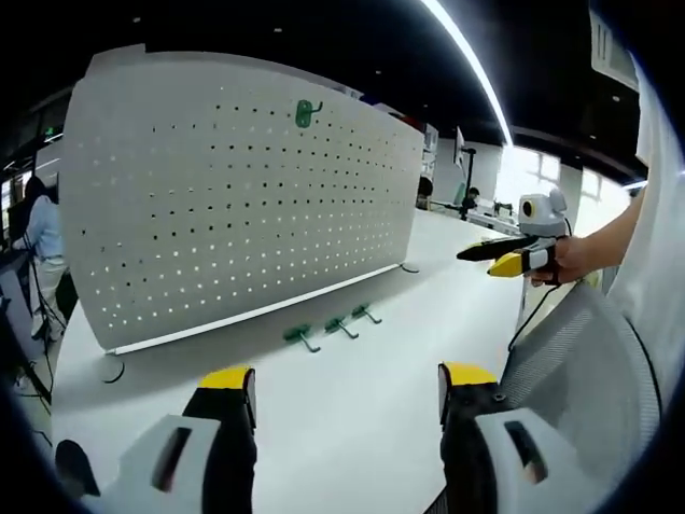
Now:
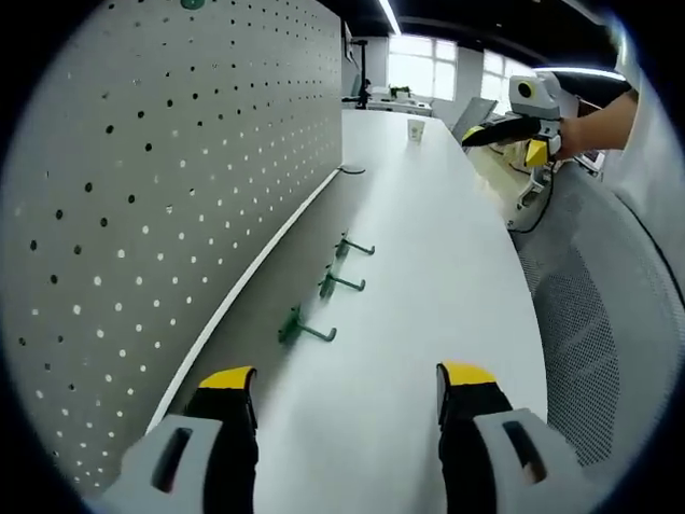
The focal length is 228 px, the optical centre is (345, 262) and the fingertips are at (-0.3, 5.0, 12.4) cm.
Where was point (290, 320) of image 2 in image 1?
[297, 330]
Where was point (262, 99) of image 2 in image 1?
[340, 197]
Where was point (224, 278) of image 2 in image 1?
[251, 299]
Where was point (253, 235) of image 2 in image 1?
[296, 282]
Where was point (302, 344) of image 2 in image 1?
[295, 346]
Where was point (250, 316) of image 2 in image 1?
[266, 324]
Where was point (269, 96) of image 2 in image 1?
[346, 196]
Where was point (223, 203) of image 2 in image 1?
[282, 253]
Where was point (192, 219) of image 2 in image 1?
[256, 253]
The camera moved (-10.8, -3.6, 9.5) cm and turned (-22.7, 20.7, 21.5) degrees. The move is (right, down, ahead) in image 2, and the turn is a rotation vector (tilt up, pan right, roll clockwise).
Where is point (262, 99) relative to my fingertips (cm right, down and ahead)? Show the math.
Same point in image 1: (340, 197)
Lens distortion: too large to triangulate
Depth by eye ~ 18.9 cm
Right of the camera ~ -9.0 cm
Down from the camera ~ -17.7 cm
Offset = (right, down, depth) - fingertips = (-9.0, -17.7, 18.9) - (-0.3, 5.0, 12.4) = (-8.7, -22.7, 6.5) cm
Would closing now pinch that exact spot? no
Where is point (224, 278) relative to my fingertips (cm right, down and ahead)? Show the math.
Same point in image 1: (251, 299)
Lens distortion: too large to triangulate
Depth by eye ~ 21.2 cm
Right of the camera ~ -12.5 cm
Down from the camera ~ 1.6 cm
Offset = (right, down, depth) - fingertips = (-12.5, 1.6, 21.2) - (-0.3, 5.0, 12.4) = (-12.2, -3.4, 8.8) cm
Would closing now pinch that exact spot? no
